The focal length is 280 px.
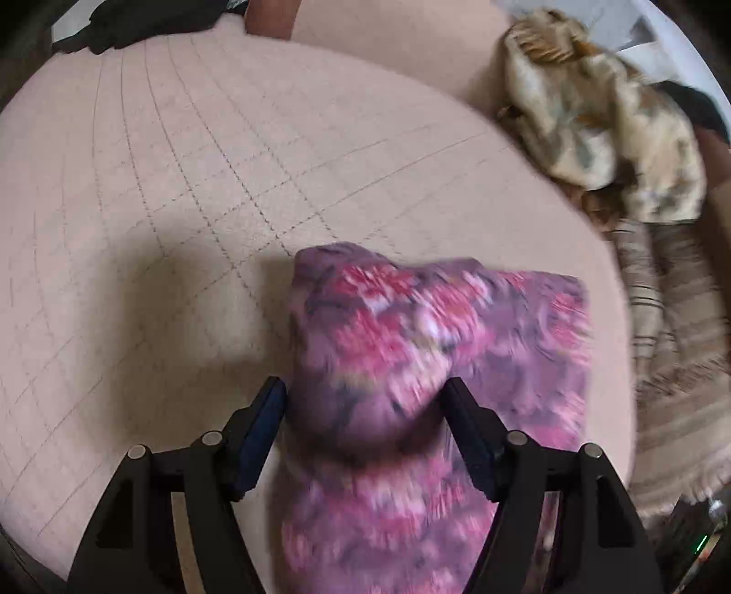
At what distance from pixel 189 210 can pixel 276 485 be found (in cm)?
18.4

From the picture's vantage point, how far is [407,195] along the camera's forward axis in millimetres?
230

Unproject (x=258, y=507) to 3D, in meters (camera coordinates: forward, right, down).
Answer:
(0.124, -0.061, 0.117)

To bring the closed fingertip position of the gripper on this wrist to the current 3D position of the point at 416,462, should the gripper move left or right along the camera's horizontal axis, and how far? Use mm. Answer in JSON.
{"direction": "right", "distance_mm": 25}

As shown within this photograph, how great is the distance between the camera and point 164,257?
144 millimetres

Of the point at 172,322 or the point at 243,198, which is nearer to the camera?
the point at 172,322

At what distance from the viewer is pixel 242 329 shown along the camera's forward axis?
15.2cm

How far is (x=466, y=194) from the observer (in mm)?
261

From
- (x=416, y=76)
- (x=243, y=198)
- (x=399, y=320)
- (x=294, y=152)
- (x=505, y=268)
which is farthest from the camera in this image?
(x=416, y=76)

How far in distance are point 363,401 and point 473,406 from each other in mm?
44

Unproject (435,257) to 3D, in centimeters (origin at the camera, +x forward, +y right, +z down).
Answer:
(21.8, 5.8, -3.9)

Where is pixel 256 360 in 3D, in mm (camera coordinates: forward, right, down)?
(150, -61, 31)

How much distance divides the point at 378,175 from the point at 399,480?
22.6cm

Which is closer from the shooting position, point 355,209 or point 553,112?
point 355,209

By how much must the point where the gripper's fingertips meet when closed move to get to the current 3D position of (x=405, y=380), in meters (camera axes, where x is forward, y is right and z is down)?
(-0.020, 0.017, -0.005)

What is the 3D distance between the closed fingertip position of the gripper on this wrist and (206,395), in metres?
0.088

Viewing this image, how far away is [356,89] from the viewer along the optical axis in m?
0.267

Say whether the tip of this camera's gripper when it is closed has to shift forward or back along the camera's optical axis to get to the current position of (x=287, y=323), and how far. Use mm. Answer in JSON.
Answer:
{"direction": "forward", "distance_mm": 32}

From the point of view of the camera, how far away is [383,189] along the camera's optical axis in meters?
0.221

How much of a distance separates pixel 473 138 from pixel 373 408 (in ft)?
1.219

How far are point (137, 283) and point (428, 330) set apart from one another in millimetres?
171

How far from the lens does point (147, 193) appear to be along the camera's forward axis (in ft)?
0.488

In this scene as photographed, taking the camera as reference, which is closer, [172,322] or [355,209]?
[172,322]

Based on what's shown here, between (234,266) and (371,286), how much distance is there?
0.306 feet

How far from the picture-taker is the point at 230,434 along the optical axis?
76 mm

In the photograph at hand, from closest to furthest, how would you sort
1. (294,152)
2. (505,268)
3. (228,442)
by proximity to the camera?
(228,442) < (294,152) < (505,268)

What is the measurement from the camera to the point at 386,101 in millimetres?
277
